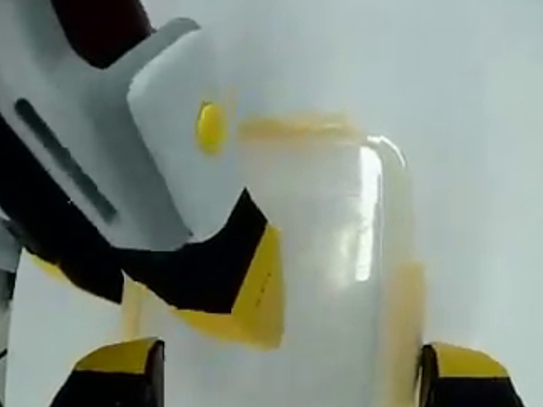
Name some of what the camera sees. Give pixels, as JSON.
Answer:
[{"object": "clear plastic container", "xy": [309, 300]}]

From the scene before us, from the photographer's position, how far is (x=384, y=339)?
0.580 feet

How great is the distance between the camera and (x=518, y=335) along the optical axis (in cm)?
15.6

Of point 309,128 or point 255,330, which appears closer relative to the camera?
point 255,330

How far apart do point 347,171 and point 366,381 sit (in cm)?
12.3

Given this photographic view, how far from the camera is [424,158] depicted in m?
0.20

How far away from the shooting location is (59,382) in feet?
0.70

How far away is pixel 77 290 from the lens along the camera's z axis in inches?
9.01

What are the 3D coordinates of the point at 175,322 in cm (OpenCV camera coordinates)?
(-6.0, 7.5, 20.6)

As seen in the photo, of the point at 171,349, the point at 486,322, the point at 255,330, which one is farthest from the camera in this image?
the point at 171,349

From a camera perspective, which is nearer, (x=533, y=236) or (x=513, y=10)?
(x=533, y=236)

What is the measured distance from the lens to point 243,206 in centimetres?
7.2

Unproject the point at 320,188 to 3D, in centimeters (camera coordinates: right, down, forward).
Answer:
(2.9, -0.9, 20.9)

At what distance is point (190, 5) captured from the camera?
0.937 feet

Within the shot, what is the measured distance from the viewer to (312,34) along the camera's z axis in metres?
0.24

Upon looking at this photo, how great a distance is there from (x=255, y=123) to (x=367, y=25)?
11.5 cm

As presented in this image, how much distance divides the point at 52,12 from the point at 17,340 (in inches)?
12.32

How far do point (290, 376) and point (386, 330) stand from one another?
0.193ft
